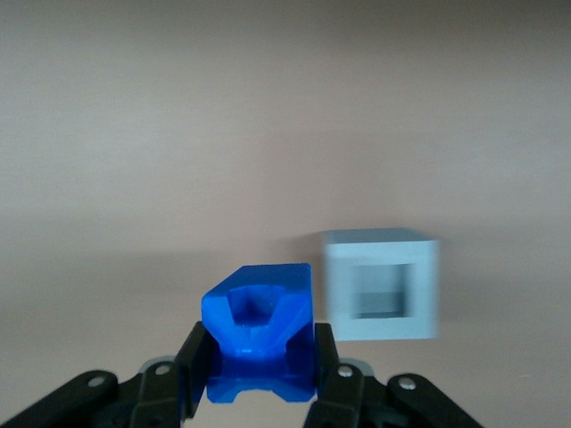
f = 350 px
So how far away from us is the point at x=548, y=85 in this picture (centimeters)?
Roughly 36.0 centimeters.

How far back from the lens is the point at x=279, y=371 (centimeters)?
Roughly 12.9 centimeters.

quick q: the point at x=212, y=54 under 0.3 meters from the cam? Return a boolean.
False

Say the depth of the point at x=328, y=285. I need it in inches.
Roughly 15.2 inches.

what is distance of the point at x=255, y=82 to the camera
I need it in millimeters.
Roughly 365 millimeters.

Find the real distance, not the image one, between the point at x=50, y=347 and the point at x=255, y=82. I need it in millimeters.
Roughly 388 millimeters.

